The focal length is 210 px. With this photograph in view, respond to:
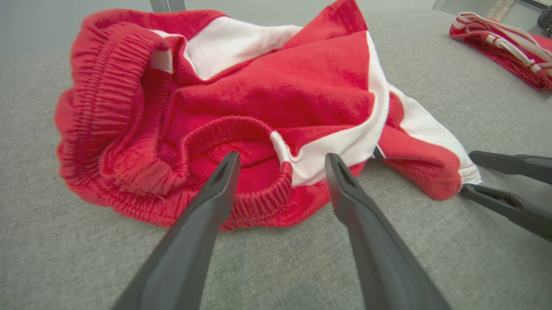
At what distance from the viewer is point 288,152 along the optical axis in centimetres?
11.3

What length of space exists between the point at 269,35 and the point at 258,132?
75mm

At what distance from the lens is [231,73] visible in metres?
0.133

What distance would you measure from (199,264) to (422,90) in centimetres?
23.9

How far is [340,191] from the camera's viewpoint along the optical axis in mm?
79

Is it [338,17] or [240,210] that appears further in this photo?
[338,17]

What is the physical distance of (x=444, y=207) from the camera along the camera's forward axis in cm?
13.3

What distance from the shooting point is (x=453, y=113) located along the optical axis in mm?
193

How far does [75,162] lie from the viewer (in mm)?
82

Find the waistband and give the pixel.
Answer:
(242, 127)

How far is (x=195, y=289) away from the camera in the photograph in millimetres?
61

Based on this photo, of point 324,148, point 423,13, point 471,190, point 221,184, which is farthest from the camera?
point 423,13

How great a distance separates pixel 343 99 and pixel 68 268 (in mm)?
161

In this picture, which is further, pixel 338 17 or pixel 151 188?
pixel 338 17

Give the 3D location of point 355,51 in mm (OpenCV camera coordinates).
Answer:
(48, -59, 132)

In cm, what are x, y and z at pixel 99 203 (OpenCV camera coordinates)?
(-7.9, 2.7, 8.9)

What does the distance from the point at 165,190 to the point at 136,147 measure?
0.076 feet

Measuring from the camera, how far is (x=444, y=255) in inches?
4.58
